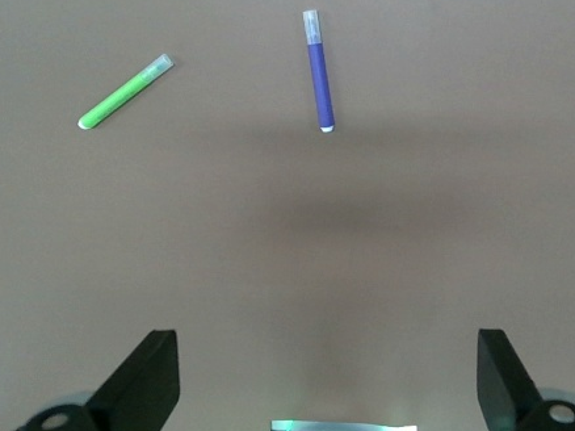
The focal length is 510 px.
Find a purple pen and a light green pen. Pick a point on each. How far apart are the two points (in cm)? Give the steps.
Purple pen: at (311, 19), depth ≈ 53.5 cm
Light green pen: at (163, 63), depth ≈ 55.2 cm
Difference in the image plane ≈ 16.9 cm
Depth difference = 55.2 - 53.5 = 1.7 cm
Straight-line distance = √(difference in the image plane² + depth difference²) = √(16.9² + 1.7²) = 17.0 cm
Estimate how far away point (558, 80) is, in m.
0.55
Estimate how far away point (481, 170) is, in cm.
57.5
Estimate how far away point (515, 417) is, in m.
0.11
